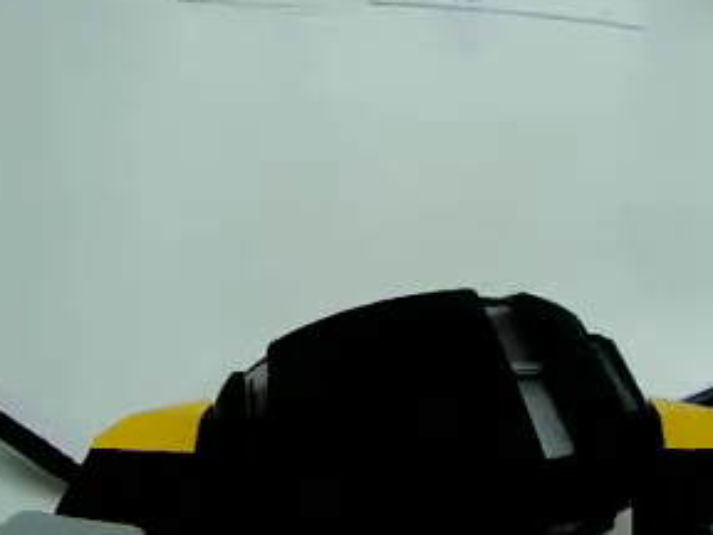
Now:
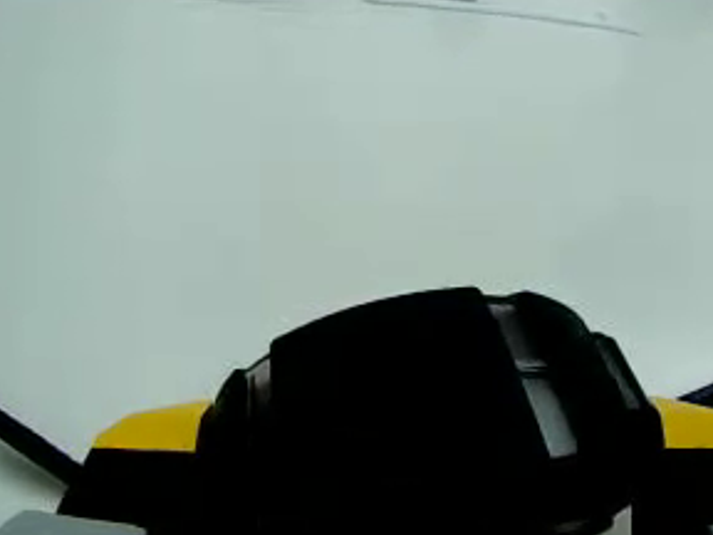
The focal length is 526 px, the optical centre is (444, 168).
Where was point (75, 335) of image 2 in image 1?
[80, 339]
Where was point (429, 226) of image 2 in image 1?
[434, 226]
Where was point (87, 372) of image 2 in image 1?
[92, 375]
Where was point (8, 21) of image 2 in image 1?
[13, 27]
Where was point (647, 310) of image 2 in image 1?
[654, 308]
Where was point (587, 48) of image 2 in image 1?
[593, 45]
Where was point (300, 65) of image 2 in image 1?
[305, 67]
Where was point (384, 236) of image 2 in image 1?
[389, 237]
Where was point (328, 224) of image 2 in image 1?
[332, 225]
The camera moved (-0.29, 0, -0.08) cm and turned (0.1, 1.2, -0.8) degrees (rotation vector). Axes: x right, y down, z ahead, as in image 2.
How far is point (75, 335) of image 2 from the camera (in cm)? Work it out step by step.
Same point in image 1: (80, 339)
Lens distortion: too large to triangulate
Depth ~ 13.8 cm
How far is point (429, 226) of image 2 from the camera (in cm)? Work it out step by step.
Same point in image 1: (434, 226)
Lens distortion: small
Without the rotation = (434, 226) rotated by (-0.1, -1.2, 0.8) degrees = (422, 227)
Shift in x = 422 - 429 = -7 px, too small to triangulate
Depth ~ 22.1 cm
